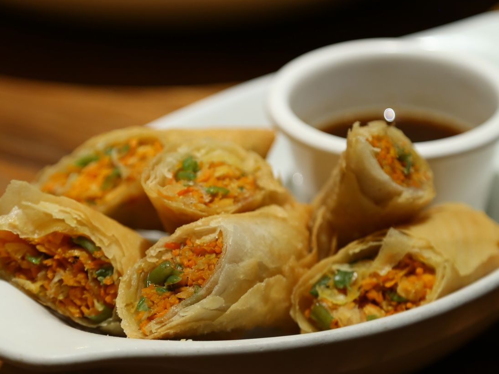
- Kindly provide the distance between the dark dipping sauce at 402,121 and the crispy spring roll wrapper at 124,168.
A) 7 inches B) 14 inches C) 3 inches
- C) 3 inches
- Which is farther from the spot the photo was taken from, the point at 247,310 or the dark dipping sauce at 402,121?
A) the point at 247,310 B) the dark dipping sauce at 402,121
- B) the dark dipping sauce at 402,121
- Let me know the depth of the point at 307,345.
A) 61 inches B) 28 inches C) 130 inches D) 13 inches
- D) 13 inches
- Has the crispy spring roll wrapper at 124,168 got more than 9 inches of space between it and the camera?
A) No B) Yes
- B) Yes
